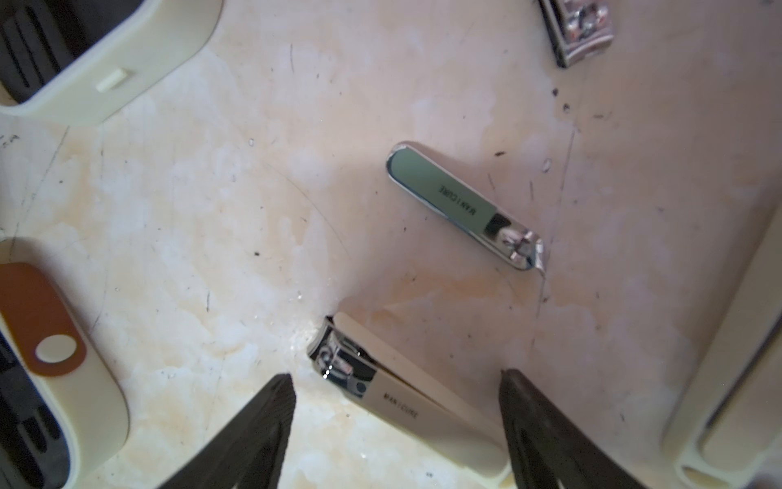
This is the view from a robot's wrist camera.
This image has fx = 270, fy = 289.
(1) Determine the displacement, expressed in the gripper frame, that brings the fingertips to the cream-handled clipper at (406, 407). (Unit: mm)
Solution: 5 mm to the right, 15 mm down, 7 mm forward.
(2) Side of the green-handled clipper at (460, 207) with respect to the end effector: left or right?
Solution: Right.
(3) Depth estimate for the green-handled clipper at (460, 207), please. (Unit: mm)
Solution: 91 mm.
